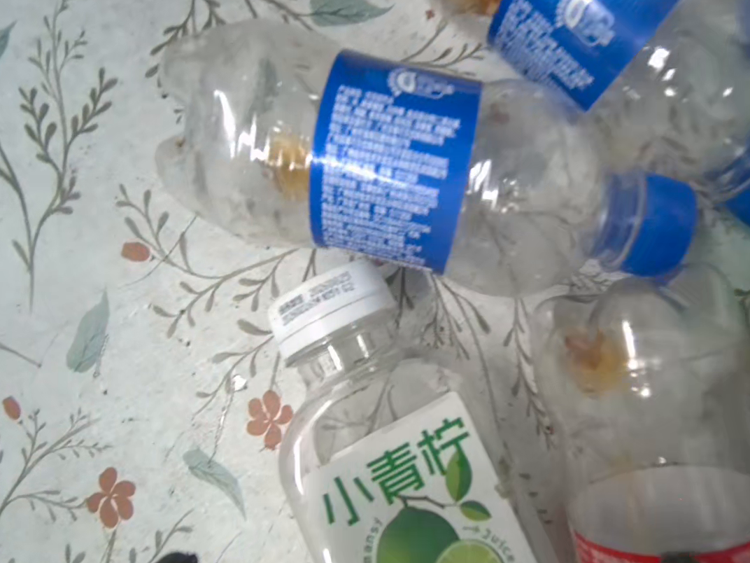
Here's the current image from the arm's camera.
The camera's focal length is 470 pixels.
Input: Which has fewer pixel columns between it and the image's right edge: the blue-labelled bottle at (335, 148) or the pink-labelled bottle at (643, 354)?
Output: the pink-labelled bottle
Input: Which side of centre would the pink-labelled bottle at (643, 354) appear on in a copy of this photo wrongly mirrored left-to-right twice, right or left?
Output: right
